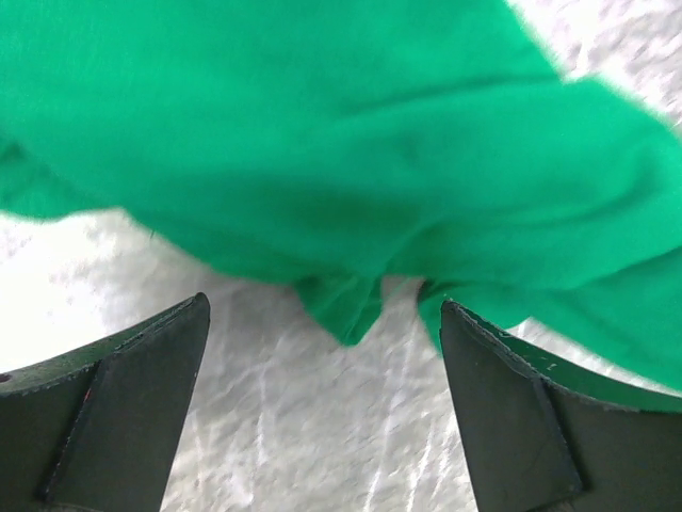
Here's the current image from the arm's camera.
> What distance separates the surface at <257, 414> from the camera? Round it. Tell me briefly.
8 inches, roughly.
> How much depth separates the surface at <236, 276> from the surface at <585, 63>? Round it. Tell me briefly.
Approximately 2 inches.
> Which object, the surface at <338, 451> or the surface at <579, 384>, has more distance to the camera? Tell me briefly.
The surface at <338, 451>, it's more distant.
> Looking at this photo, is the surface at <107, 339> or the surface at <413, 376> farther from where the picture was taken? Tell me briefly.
The surface at <413, 376> is the farther one.
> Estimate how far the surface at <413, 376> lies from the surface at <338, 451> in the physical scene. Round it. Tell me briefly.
Just about 2 inches.
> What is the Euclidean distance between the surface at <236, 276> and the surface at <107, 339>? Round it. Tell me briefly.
My estimate is 3 inches.
